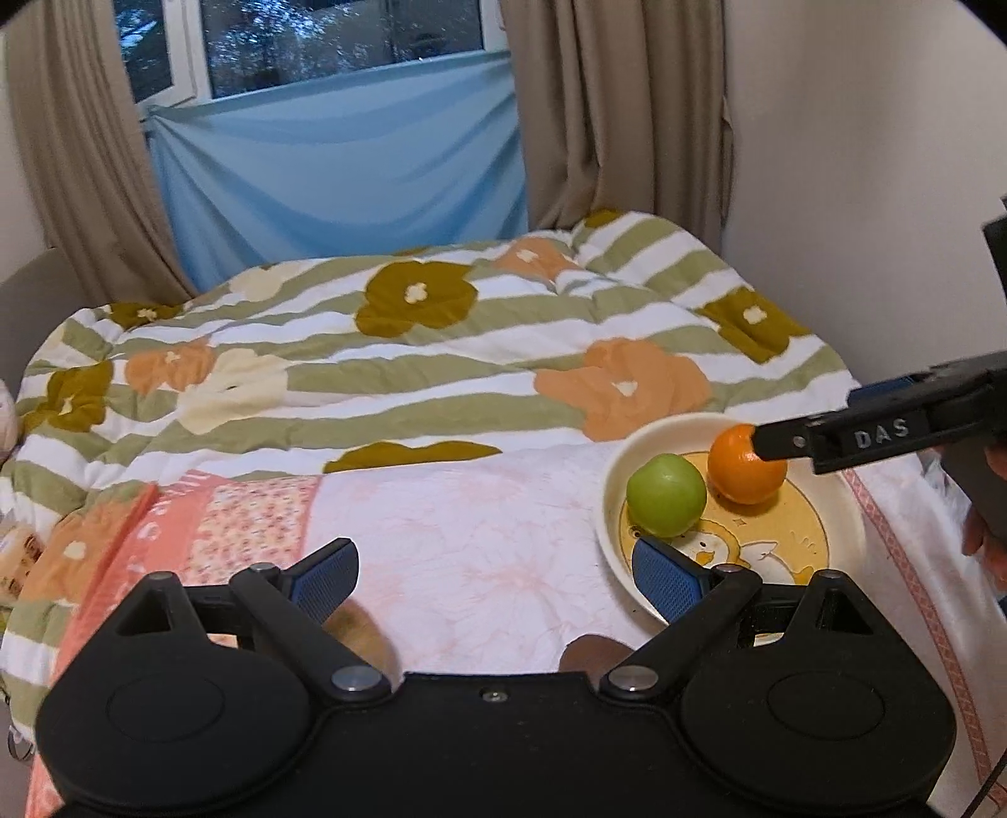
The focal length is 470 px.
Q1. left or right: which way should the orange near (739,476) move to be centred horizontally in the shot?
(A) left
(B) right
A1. A

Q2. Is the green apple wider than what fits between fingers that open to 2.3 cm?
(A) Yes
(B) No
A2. A

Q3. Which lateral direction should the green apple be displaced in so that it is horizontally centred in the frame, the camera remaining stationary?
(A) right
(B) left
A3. B

